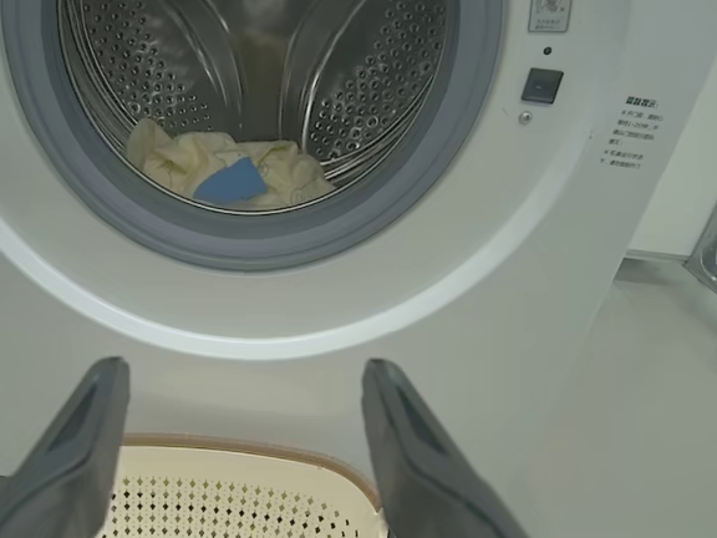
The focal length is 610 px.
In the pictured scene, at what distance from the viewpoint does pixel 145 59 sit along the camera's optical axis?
637 millimetres

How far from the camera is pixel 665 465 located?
33.88 inches

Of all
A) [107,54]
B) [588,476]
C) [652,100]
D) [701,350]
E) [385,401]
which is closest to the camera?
[385,401]

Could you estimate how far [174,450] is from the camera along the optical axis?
0.529m

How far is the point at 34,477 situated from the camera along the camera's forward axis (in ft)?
0.235

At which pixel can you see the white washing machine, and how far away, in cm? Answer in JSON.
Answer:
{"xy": [567, 265], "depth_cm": 48.3}

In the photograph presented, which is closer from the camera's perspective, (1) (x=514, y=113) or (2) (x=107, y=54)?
(1) (x=514, y=113)

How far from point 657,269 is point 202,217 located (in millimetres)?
1190

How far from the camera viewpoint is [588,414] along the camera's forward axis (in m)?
0.922

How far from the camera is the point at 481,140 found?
450mm

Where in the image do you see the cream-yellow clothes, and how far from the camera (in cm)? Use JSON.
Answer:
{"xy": [203, 155], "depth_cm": 61.4}

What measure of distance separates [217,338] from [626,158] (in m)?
0.337

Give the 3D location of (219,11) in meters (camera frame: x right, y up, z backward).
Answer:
(-0.155, 0.288, -0.669)

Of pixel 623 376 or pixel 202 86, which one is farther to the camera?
pixel 623 376

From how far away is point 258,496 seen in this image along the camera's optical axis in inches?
21.91

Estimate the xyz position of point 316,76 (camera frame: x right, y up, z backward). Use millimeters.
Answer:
(-48, 215, -688)

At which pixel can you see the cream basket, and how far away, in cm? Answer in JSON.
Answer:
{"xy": [345, 501], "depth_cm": 53.8}

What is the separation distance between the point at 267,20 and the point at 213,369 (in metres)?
0.394

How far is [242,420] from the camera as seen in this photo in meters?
0.547

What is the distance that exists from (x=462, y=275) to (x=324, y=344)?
0.125 metres
